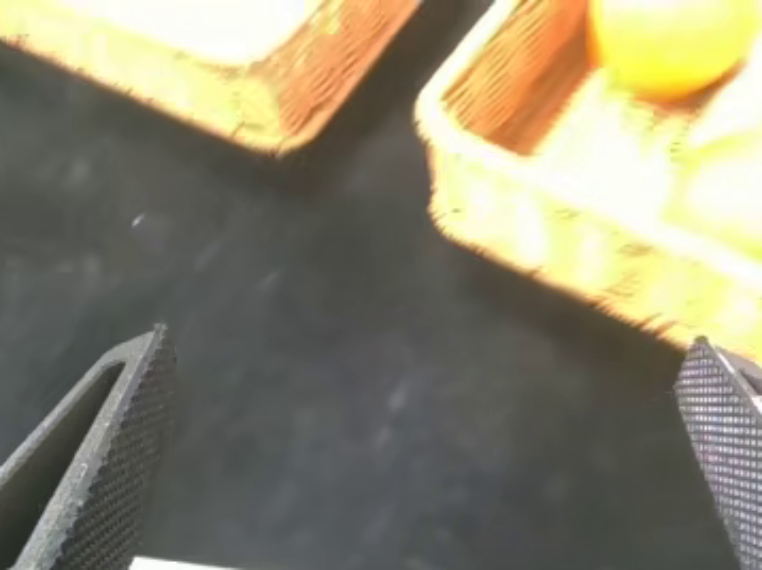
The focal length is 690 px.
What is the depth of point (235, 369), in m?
0.340
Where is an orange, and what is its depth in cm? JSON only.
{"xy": [667, 43], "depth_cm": 30.3}
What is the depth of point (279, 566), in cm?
29.7
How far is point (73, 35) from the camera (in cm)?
40.6
